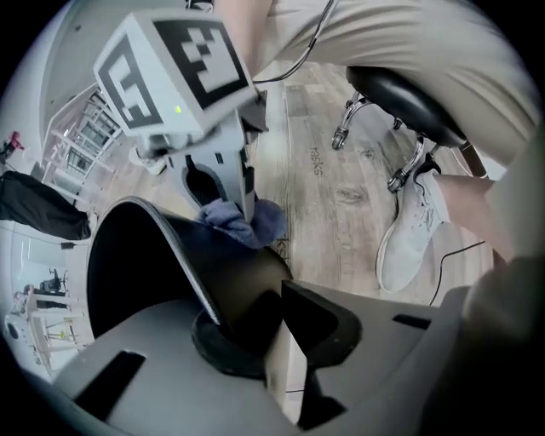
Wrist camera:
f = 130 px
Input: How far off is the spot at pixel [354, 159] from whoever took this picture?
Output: 12.4 inches.
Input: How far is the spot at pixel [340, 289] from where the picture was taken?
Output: 9.2 inches.
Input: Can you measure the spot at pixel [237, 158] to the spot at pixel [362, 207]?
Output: 12.0 inches.
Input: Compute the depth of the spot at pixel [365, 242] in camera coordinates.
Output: 9.9 inches.
